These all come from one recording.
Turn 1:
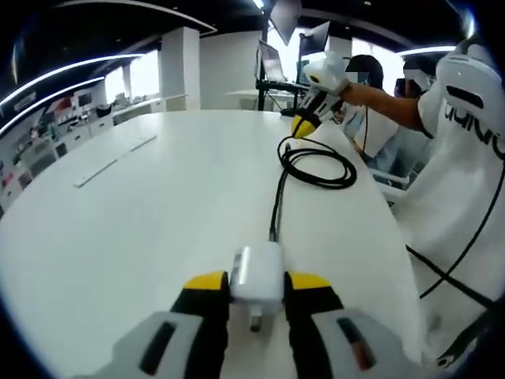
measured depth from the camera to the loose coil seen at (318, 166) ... 30.6 centimeters
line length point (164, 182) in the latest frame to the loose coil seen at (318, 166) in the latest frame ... 27.0 centimeters
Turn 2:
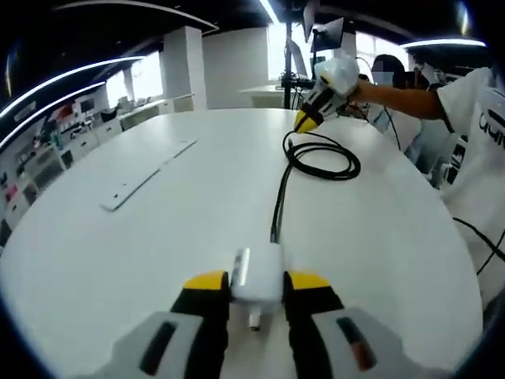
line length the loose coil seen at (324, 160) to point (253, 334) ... 31.0 centimeters
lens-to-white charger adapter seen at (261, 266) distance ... 10.0 centimeters
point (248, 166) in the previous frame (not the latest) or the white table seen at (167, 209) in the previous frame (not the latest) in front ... The white table seen at (167, 209) in the previous frame (not the latest)
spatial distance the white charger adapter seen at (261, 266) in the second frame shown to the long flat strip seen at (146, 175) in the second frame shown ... 30.5 centimeters
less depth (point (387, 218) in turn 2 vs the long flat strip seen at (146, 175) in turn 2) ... Point (387, 218) in turn 2
